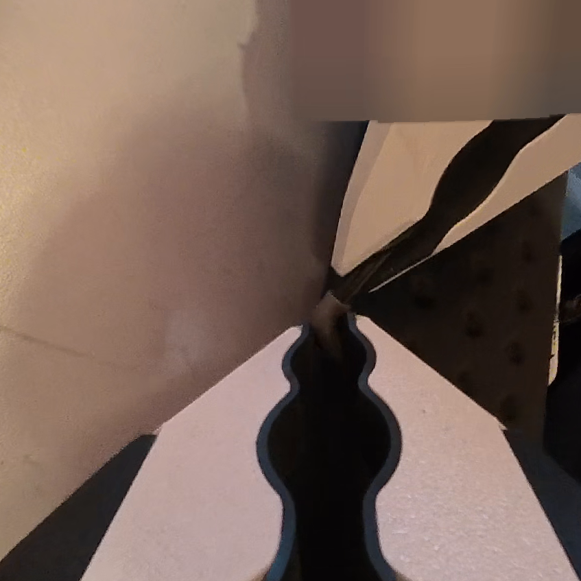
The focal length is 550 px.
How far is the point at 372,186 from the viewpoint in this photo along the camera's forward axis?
0.431 feet

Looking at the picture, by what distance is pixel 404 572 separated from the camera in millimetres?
64

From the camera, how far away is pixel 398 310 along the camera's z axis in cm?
16.6

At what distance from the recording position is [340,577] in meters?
0.131

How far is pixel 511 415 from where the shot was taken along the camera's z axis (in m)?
0.181

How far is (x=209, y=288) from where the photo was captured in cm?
15.4

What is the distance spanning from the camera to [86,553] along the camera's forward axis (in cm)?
7.1

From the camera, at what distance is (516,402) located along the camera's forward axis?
0.185 meters
